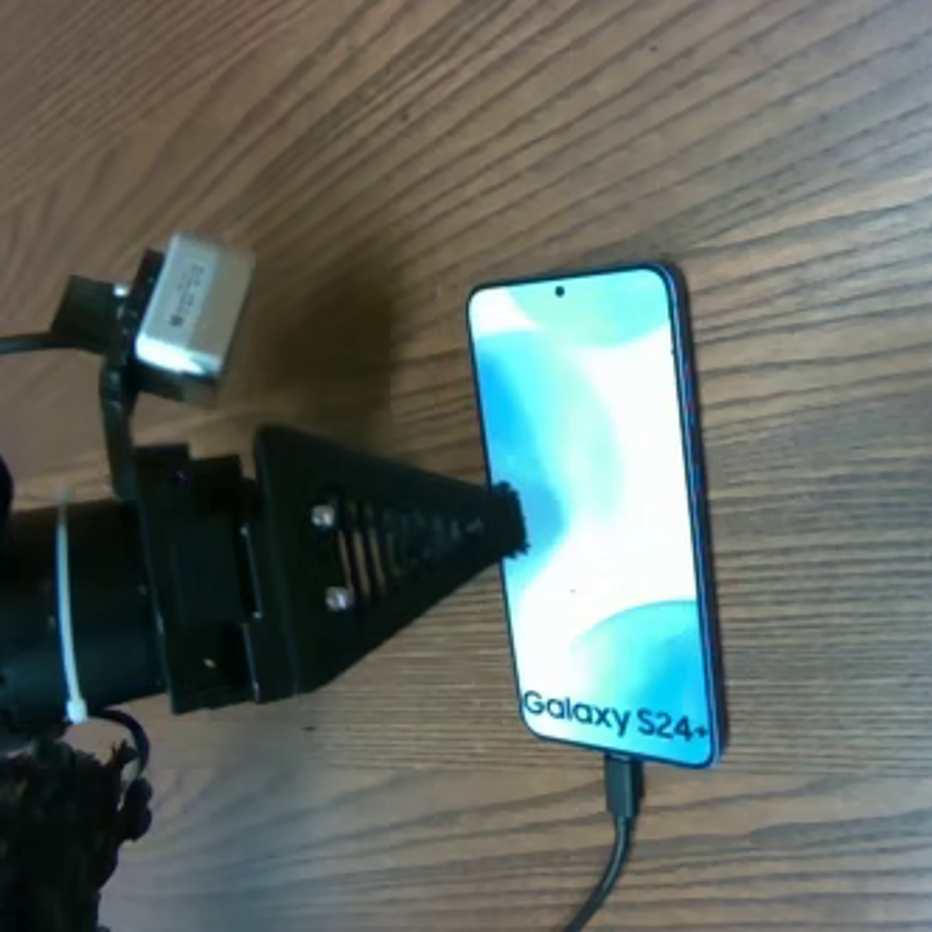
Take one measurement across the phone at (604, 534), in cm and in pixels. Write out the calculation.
Physical span ~ 15.6 cm
Edge pixels: (573, 276), (632, 755)
Span in the image = sqrt((632 - 573)**2 + (755 - 276)**2) = 483 px
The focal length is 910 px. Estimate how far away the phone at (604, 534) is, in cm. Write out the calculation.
Distance from the camera = focal length * physical span / span in the image = 910 * 15.6 / 483 = 29.4 cm
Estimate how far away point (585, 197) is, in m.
0.276
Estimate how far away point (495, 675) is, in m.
0.337
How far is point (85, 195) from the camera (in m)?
0.402
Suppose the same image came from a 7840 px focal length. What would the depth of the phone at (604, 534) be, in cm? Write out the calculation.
Distance from the camera = focal length * physical span / span in the image = 7840 * 15.6 / 483 = 253.2 cm
